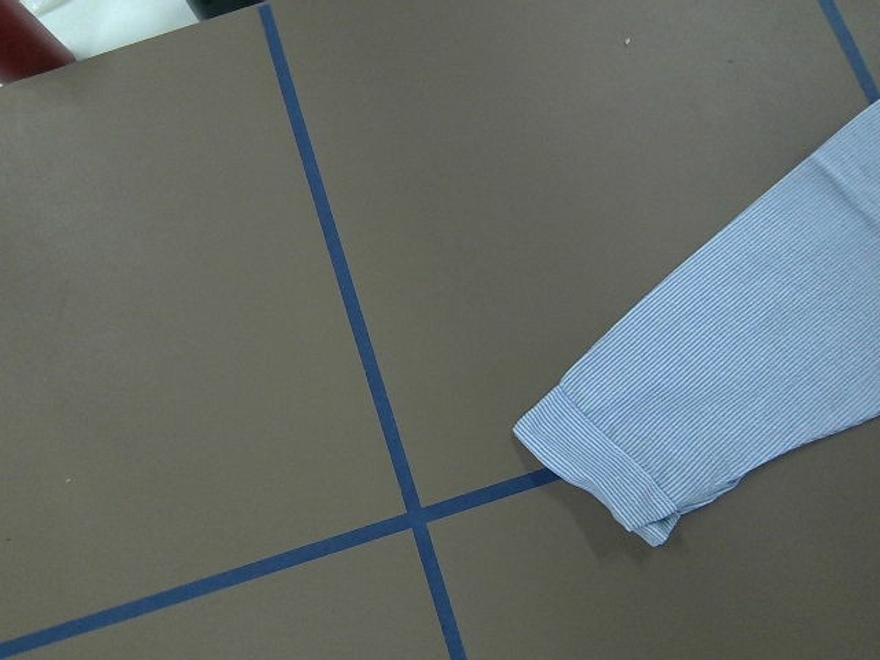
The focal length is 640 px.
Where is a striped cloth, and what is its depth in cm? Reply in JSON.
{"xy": [744, 360], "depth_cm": 42.9}
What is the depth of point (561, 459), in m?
0.41
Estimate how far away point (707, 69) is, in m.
0.47
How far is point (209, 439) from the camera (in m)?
0.43
